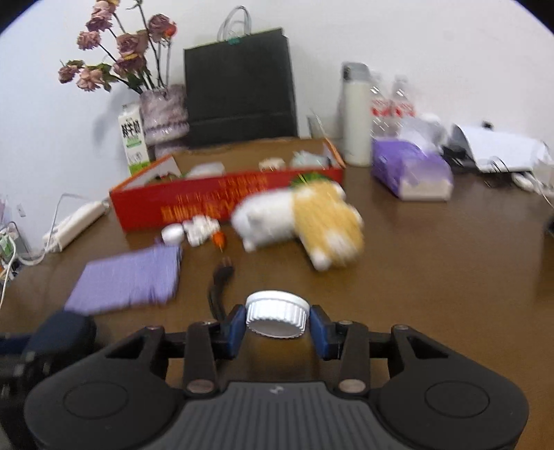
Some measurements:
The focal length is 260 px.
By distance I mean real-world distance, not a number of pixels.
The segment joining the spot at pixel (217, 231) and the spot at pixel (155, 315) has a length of 13 centimeters.
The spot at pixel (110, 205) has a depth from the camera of 48 centimeters.
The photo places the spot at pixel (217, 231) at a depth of 29 centimeters.
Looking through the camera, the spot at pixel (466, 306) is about 17 centimeters away.
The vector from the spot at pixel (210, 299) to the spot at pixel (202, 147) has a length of 48 centimeters.
